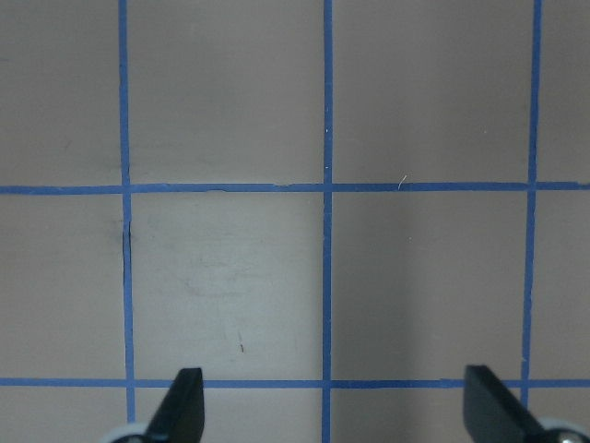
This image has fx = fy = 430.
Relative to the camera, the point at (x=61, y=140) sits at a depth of 50.8 centimeters.
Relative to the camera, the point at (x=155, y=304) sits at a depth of 51.7 centimeters.
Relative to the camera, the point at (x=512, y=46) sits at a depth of 49.4 centimeters.
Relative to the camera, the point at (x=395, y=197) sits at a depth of 50.6 centimeters.
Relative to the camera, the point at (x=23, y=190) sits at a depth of 51.2 centimeters.
